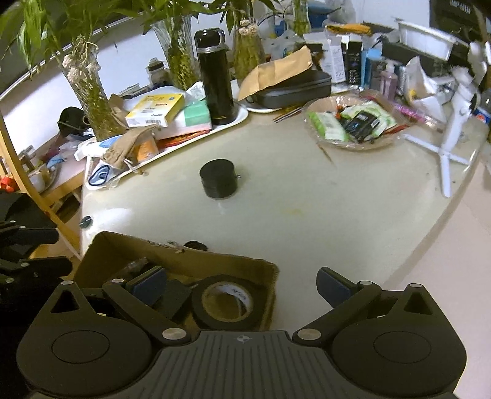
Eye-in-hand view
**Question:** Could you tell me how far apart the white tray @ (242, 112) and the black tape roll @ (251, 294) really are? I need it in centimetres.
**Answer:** 45.2cm.

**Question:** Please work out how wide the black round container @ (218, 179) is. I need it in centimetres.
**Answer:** 5.4cm.

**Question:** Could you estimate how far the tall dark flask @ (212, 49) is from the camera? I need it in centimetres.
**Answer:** 38.7cm.

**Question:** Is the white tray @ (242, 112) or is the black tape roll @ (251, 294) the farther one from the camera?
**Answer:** The white tray.

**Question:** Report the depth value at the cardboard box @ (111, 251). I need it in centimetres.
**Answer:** 27.8cm.

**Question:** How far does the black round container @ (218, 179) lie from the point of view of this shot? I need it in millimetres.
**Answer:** 344mm.

